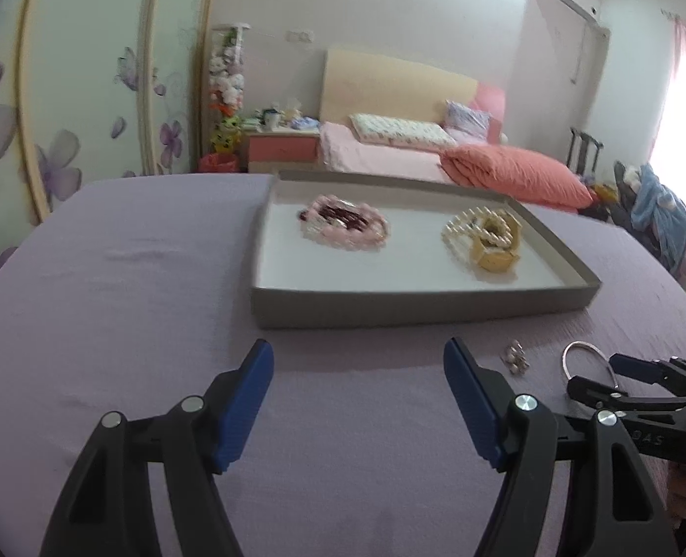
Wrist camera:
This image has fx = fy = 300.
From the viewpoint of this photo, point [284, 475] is 12.3 cm away.
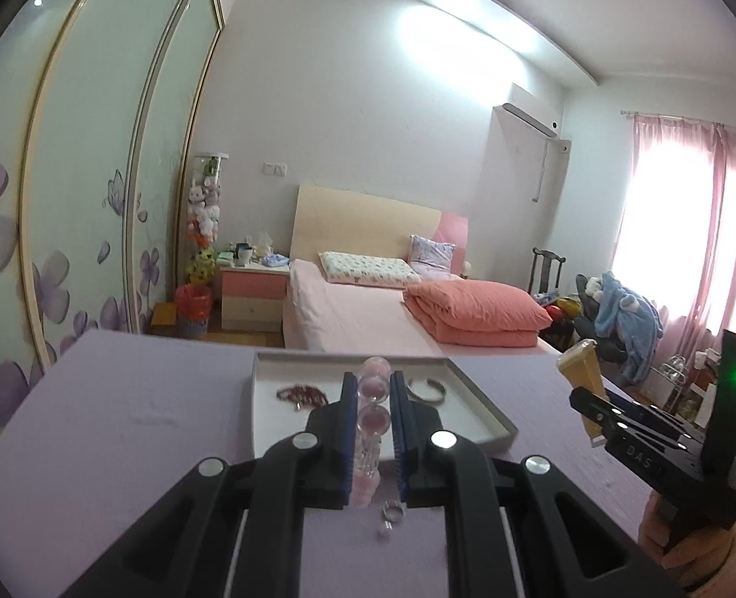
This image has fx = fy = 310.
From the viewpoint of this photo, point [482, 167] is 253.3 cm away.
